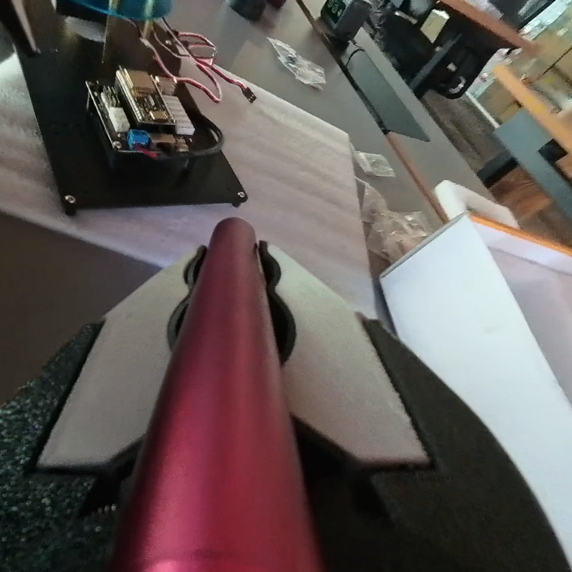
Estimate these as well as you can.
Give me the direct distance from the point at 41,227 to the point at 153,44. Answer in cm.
Approximately 23.6 centimetres
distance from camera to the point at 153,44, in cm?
Approximately 33.1 centimetres
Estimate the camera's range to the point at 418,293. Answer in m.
Approximately 0.293 metres
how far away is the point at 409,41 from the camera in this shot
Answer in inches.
Approximately 85.3 inches
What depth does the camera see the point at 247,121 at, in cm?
Approximately 36.0 centimetres
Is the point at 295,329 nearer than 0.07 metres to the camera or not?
Nope
